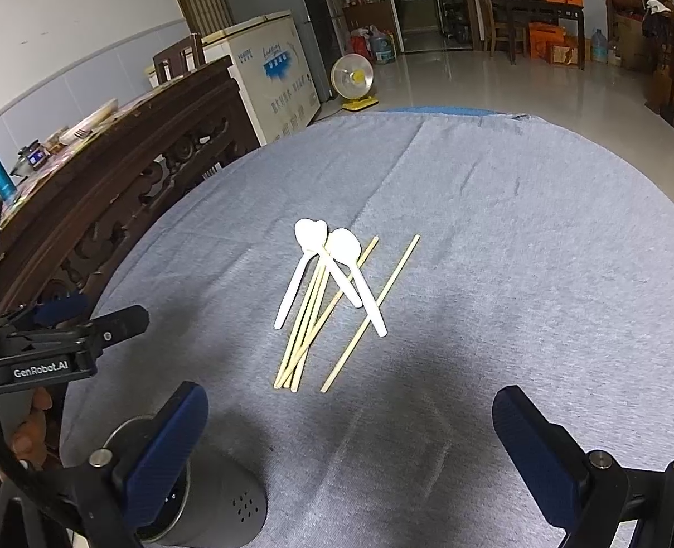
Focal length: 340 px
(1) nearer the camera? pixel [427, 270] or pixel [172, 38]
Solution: pixel [427, 270]
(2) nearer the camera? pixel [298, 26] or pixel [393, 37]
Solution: pixel [298, 26]
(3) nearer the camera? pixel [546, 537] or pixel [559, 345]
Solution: pixel [546, 537]
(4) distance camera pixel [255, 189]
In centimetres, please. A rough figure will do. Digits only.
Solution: 59
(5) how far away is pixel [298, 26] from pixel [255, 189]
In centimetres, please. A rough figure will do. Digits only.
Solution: 256
